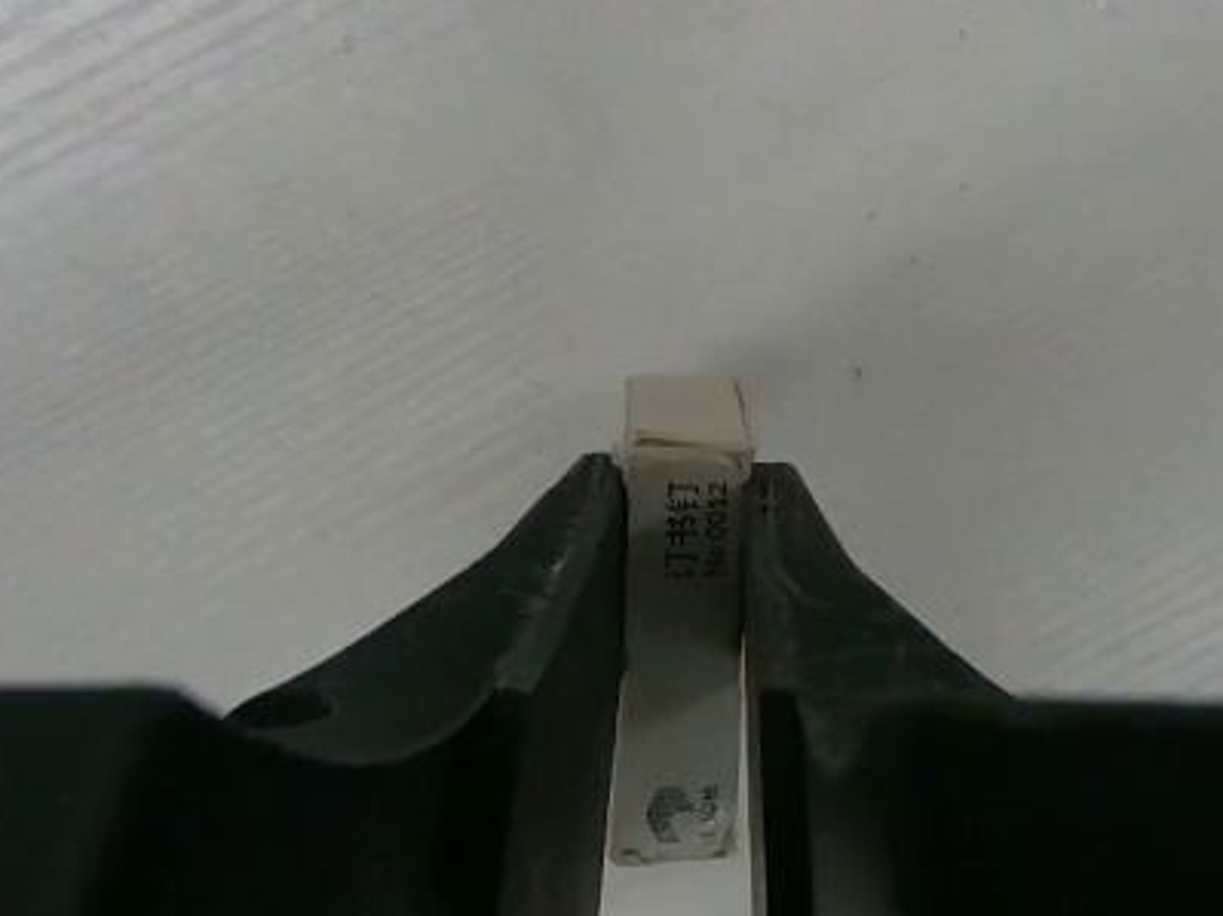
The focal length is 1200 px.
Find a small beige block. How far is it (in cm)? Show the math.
Location: (685, 415)
Edges: (676, 860), (688, 382)
Size in pixels = sqrt((688 - 676)^2 + (860 - 382)^2) = 478 px
Real size ≈ 6.0 cm
Depth = focal length * real size / size in pixels = 1200 * 6.0 / 478 = 15.1 cm
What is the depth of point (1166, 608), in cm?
20.9
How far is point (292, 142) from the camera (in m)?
0.17
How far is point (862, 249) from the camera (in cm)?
18.8
